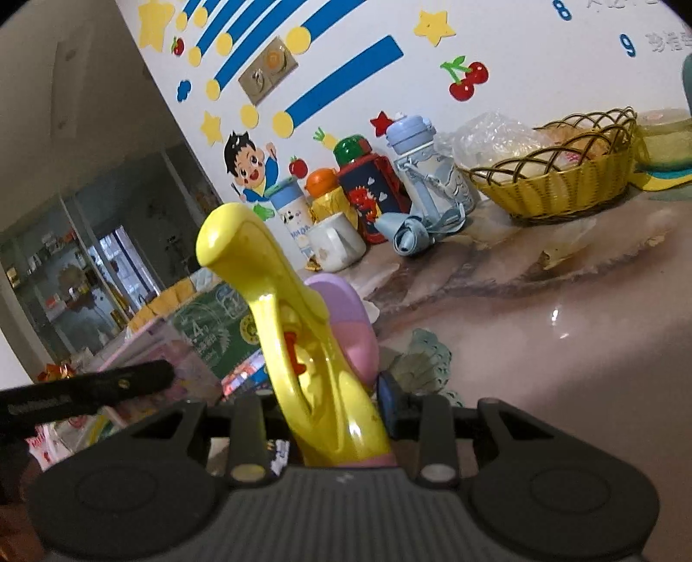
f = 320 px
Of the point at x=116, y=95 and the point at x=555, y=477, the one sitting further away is the point at x=116, y=95.
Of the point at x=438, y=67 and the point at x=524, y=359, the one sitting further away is the point at x=438, y=67.
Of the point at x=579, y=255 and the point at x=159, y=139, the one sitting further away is the point at x=159, y=139.
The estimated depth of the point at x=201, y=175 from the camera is 285 cm.
